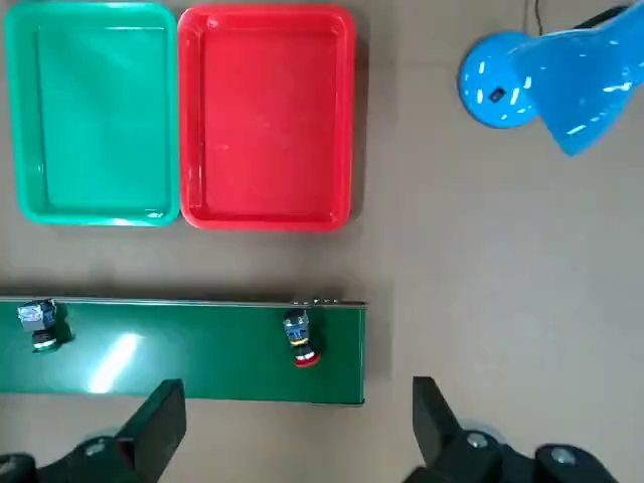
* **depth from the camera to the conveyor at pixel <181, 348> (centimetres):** 59
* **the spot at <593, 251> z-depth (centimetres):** 62
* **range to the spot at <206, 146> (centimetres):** 62
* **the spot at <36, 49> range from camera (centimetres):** 61
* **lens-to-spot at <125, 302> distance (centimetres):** 59
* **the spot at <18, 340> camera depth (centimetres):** 60
